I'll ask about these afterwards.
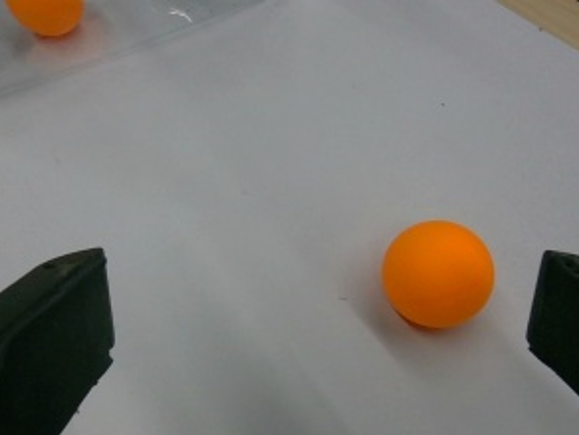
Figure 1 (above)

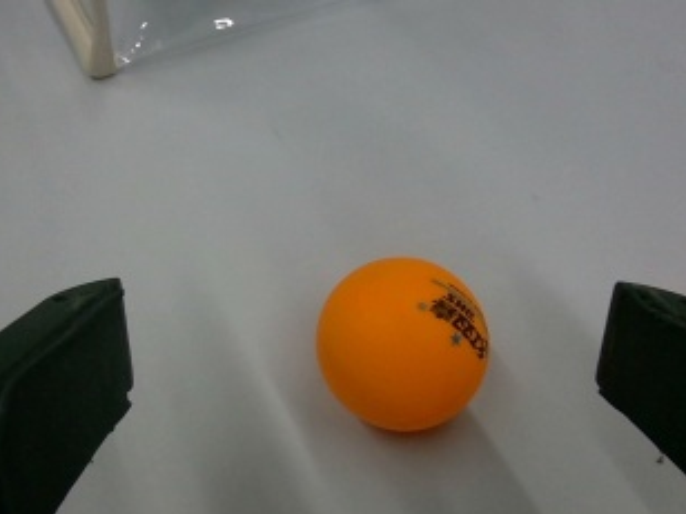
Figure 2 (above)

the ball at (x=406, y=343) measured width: 3.7 centimeters
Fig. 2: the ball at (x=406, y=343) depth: 9.7 centimeters
